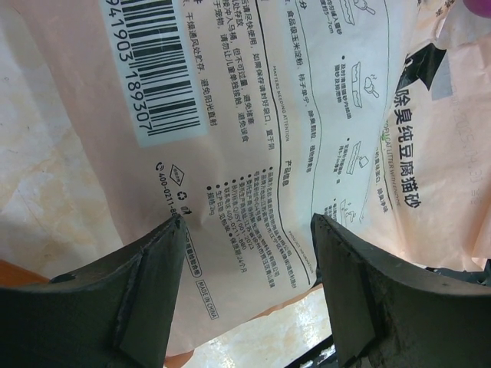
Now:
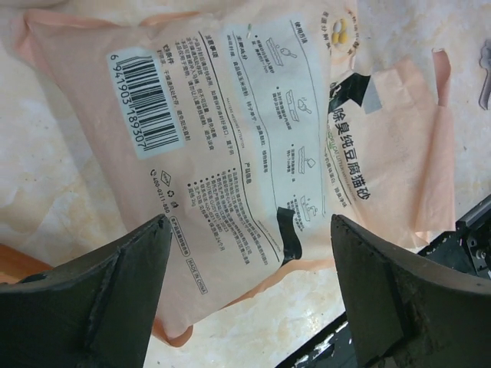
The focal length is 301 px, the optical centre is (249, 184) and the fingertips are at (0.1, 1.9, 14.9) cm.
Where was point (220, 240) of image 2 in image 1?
[242, 260]
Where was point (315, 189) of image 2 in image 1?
[360, 193]
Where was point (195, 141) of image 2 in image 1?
[223, 127]
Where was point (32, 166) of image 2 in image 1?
out of view
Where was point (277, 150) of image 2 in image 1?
[328, 145]
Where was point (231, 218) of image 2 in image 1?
[257, 229]
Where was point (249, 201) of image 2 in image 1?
[282, 207]
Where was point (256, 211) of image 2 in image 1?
[288, 219]
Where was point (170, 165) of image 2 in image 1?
[185, 158]
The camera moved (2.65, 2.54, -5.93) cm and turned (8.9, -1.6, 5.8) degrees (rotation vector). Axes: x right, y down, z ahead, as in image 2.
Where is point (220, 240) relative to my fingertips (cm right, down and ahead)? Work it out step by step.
Match in image 1: (242, 260)
Lens distortion: small
Without the rotation = (242, 260) rotated by (-8.9, 1.6, -5.8) degrees = (261, 312)
Parallax in y = 312 - 240 = 72 px
Pixels from centre = 312 - 184 = 128 px
Depth = (focal length * move down - pixels from centre * move ahead) / parallax = (301 * 2.54 - 128 * (-5.93)) / 72 = (764.54 - (-759.04)) / 72 = 1523.58 / 72 = 21.2 cm
Right of the camera = (x - centre x) * depth / focal length = (220 - 249) * 21.2 / 301 = -2.0 cm
Down from the camera = (y - centre y) * depth / focal length = (240 - 184) * 21.2 / 301 = 3.9 cm
Offset = (right, down, depth) - fingertips = (-2.0, 3.9, 21.2) - (0.1, 1.9, 14.9) = (-2.1, 2.0, 6.3) cm
Would the fingertips close on that exact spot? no
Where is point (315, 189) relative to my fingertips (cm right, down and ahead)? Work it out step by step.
Match in image 1: (360, 193)
Lens distortion: small
Without the rotation = (360, 193) rotated by (-8.9, 1.6, -5.8) degrees = (374, 229)
Parallax in x = 374 - 315 = 59 px
Pixels from centre = 374 - 249 = 125 px
Depth = (focal length * move right - pixels from centre * move ahead) / parallax = (301 * 2.65 - 125 * (-5.93)) / 59 = (797.65 - (-741.25)) / 59 = 1538.9 / 59 = 26.1 cm
Right of the camera = (x - centre x) * depth / focal length = (315 - 249) * 26.1 / 301 = 5.7 cm
Down from the camera = (y - centre y) * depth / focal length = (189 - 184) * 26.1 / 301 = 0.4 cm
Offset = (right, down, depth) - fingertips = (5.7, 0.4, 26.1) - (0.1, 1.9, 14.9) = (5.6, -1.5, 11.2) cm
Would the fingertips close on that exact spot? no
